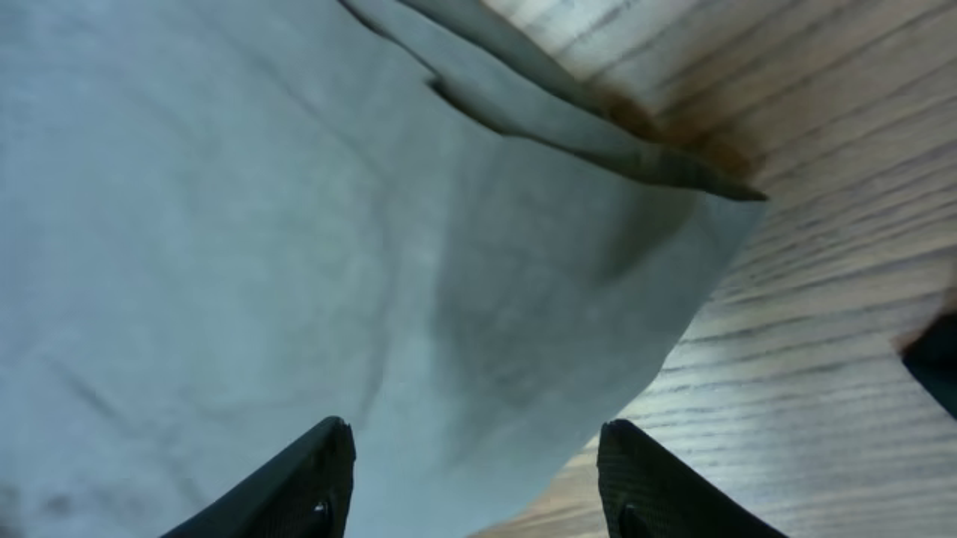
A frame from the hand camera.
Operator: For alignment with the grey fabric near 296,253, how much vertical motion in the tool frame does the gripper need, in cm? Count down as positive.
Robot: -0.4
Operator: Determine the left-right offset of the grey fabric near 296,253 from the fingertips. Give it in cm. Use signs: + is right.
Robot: -6.4
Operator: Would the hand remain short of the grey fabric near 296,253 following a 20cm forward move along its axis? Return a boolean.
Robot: False
